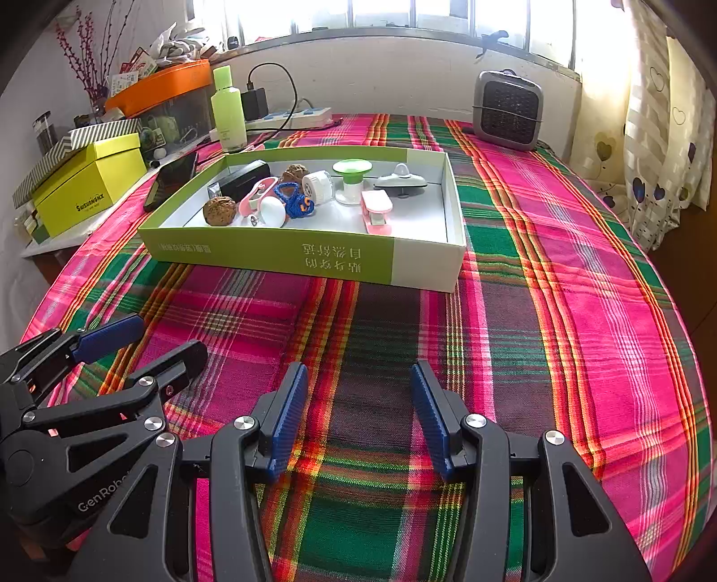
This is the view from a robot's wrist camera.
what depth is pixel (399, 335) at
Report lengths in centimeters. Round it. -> 14
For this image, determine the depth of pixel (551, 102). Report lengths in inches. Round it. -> 16
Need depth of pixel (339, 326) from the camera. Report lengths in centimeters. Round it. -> 15
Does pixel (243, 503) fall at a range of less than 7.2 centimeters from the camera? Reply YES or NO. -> YES.
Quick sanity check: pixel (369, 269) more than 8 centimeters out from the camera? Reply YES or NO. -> YES.
